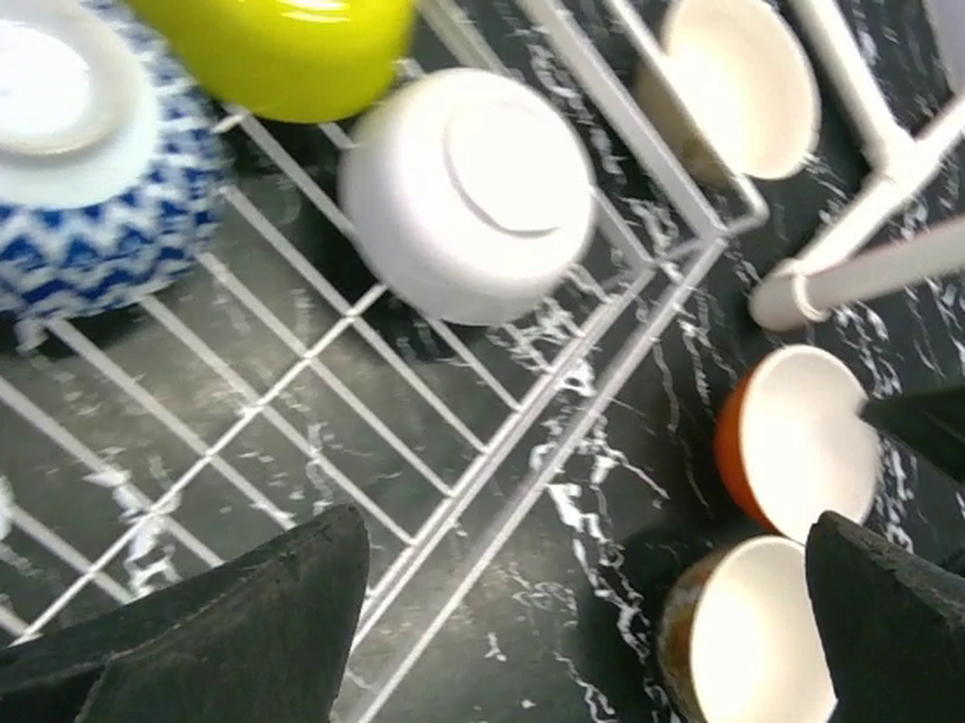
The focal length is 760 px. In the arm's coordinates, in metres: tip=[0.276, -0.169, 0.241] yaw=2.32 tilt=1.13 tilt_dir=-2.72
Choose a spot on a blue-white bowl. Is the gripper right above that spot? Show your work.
Blue-white bowl: at (25, 158)
Spot straight below the gripper: (300, 529)
Offset right in the image ≈ -0.104 m
Offset up in the image ≈ 0.100 m
Image right, in the arm's axes = (cos(yaw), sin(yaw)) = (cos(2.32), sin(2.32)) = (-0.681, 0.732)
Image up, in the arm's axes = (-sin(yaw), cos(yaw)) = (-0.732, -0.681)
Move = offset right * image right + offset up * image up = -0.104 * (-0.681, 0.732) + 0.100 * (-0.732, -0.681) = (-0.002, -0.144) m
Target = tip + move = (0.276, -0.169) + (-0.002, -0.144) = (0.274, -0.313) m
Distance to move = sqrt((-0.002)^2 + (-0.144)^2) = 0.144 m
Lined up (within 0.02 m)? 0.144 >= 0.02, so no
